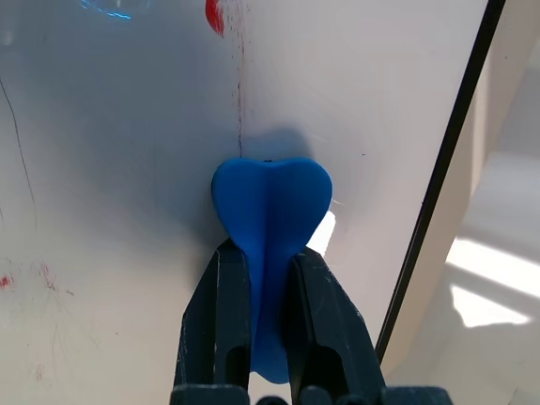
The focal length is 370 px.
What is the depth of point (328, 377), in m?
0.081
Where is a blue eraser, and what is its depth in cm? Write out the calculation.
Location: (271, 202)
Edges: (271, 161), (271, 381)
Size in the image = 381 − 161 = 220 px
True size ≈ 6.8 cm
Distance = focal length × true size ÷ size in the image = 370 × 6.8 ÷ 220 = 11.4 cm
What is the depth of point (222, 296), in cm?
8.8
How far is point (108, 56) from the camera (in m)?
0.102
